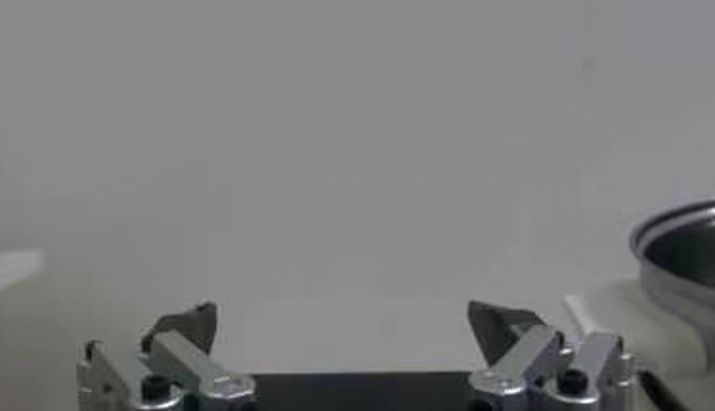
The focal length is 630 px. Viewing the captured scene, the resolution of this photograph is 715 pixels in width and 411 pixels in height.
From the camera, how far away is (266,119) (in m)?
0.686

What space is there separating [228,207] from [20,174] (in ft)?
0.844

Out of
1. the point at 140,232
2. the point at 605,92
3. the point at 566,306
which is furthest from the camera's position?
the point at 140,232

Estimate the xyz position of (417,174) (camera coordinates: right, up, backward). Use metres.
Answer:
(0.063, 0.034, -0.684)

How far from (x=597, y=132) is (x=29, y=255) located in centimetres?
59.1

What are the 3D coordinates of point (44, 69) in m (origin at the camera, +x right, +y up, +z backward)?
(-0.363, 0.157, -0.695)

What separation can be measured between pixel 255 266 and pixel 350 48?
0.865 feet

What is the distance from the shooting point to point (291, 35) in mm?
670

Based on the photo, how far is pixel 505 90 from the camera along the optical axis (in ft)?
2.178

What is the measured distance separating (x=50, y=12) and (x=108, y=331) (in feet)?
1.242

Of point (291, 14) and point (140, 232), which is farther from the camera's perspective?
point (140, 232)

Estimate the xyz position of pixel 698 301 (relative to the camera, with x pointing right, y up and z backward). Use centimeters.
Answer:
(15.0, -4.2, -29.3)

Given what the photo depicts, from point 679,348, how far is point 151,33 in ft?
1.947

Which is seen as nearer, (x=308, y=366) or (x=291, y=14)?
(x=291, y=14)

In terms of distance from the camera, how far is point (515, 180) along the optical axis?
0.678 meters

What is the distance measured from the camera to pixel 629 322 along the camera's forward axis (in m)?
0.325

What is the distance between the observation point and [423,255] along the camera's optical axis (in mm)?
697

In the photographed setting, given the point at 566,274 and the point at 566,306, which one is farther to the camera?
the point at 566,274

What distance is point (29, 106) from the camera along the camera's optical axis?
2.305ft

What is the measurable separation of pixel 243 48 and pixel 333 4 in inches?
4.27

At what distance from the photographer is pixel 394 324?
0.712 m

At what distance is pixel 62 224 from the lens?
0.721 meters

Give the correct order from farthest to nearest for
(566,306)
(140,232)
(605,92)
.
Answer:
(140,232), (605,92), (566,306)
